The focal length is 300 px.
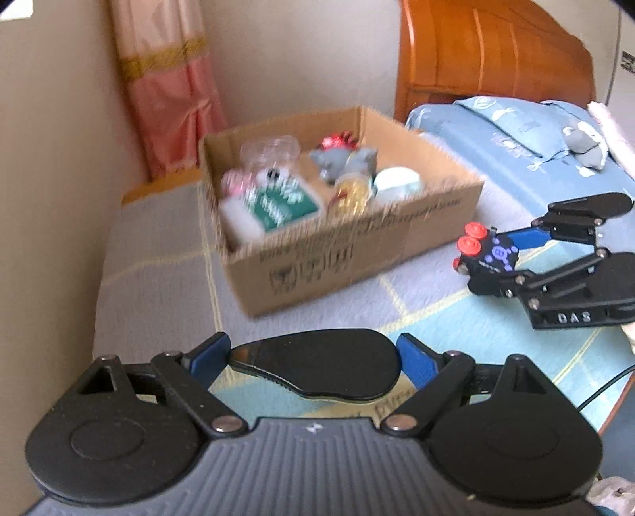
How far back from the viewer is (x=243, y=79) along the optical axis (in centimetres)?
86.2

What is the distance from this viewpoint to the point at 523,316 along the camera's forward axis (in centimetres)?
23.4

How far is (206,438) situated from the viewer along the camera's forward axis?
58 mm

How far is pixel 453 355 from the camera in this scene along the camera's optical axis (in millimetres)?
100

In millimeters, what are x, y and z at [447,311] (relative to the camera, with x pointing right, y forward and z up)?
(119, 244, -40)

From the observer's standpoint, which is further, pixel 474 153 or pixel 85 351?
pixel 474 153

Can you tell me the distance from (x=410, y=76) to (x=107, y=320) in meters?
1.098

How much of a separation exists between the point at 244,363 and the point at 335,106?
1.156m

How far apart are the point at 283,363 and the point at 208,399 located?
0.061m

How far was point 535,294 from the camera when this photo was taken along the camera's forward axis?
145mm

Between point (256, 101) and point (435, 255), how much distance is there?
93.8cm

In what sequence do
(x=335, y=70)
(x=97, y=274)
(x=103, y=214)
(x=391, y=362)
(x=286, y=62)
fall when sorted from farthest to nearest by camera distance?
1. (x=335, y=70)
2. (x=286, y=62)
3. (x=103, y=214)
4. (x=97, y=274)
5. (x=391, y=362)

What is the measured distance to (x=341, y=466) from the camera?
47 millimetres

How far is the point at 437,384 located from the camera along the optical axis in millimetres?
76

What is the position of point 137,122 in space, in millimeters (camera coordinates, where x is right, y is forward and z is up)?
(-469, 612, 384)

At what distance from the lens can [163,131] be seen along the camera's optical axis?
63.6 cm

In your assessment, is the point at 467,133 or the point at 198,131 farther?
the point at 467,133

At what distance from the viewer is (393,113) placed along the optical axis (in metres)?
1.139

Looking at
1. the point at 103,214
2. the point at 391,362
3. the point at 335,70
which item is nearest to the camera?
the point at 391,362

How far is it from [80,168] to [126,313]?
0.931 ft

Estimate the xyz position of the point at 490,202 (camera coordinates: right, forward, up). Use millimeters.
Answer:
(244, 352, 90)

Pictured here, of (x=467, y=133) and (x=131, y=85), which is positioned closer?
(x=131, y=85)

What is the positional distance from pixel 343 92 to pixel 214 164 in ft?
2.889
